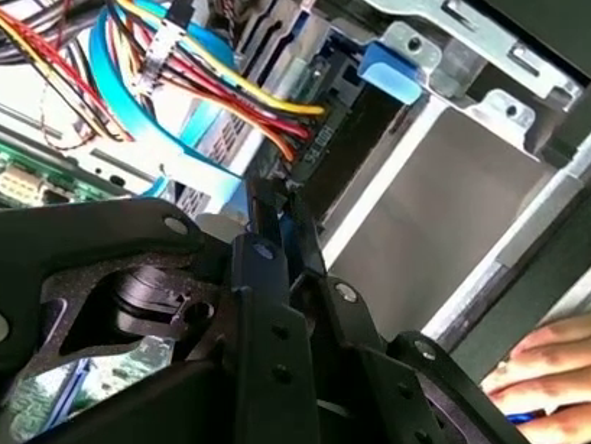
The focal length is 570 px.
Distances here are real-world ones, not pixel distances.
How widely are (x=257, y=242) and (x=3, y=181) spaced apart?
214 millimetres

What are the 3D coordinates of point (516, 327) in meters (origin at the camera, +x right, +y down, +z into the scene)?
(0.070, 0.034, 0.188)

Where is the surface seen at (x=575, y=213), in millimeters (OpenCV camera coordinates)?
(80, -2, 173)

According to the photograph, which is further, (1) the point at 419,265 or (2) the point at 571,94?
(1) the point at 419,265

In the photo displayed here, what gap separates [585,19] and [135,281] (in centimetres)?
12.4

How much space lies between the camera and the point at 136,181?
317 millimetres

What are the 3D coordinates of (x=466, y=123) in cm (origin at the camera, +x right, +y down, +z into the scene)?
(7.3, -4.2, 25.8)

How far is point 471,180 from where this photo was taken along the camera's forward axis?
238mm

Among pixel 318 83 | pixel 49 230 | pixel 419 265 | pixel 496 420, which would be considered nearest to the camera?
pixel 49 230

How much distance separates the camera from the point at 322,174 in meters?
0.17

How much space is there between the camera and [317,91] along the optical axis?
16.6 centimetres

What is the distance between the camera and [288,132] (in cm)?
16.3

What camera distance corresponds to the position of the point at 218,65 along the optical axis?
149mm

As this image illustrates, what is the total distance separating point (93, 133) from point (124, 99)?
0.477ft

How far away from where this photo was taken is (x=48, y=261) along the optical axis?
0.08 meters

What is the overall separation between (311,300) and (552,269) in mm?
91

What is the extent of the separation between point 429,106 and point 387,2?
39mm

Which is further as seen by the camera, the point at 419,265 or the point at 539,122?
the point at 419,265

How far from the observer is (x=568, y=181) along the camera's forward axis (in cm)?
17.4

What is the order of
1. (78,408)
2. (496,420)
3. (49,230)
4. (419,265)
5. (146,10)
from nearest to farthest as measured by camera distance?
(49,230)
(496,420)
(146,10)
(419,265)
(78,408)

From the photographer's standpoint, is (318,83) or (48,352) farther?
(318,83)

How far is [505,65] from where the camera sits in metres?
0.15
